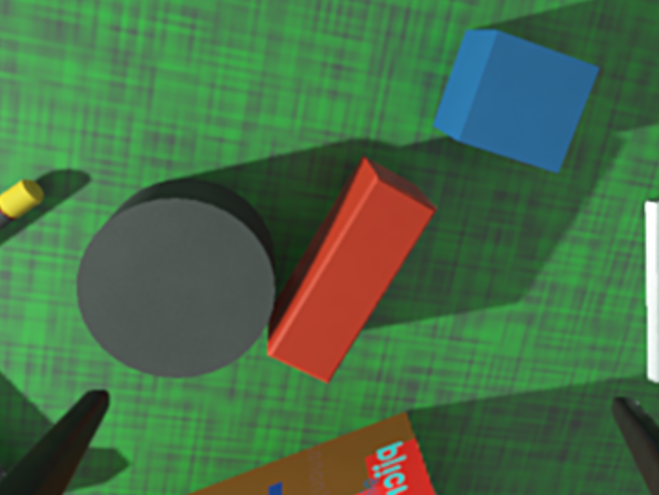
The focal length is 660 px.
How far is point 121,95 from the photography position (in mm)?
189

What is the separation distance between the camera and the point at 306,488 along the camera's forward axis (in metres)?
0.21

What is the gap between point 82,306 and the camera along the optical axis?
7.16 inches

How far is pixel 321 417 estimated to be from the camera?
0.23m

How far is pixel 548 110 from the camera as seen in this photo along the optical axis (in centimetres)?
16.9

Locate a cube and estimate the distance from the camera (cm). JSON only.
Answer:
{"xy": [514, 99], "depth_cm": 16.8}

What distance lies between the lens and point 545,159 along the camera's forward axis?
174 mm

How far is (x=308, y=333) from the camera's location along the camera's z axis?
0.604 ft

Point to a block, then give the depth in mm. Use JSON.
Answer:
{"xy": [346, 270], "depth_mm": 179}

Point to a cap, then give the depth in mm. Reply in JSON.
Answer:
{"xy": [179, 279], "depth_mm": 182}
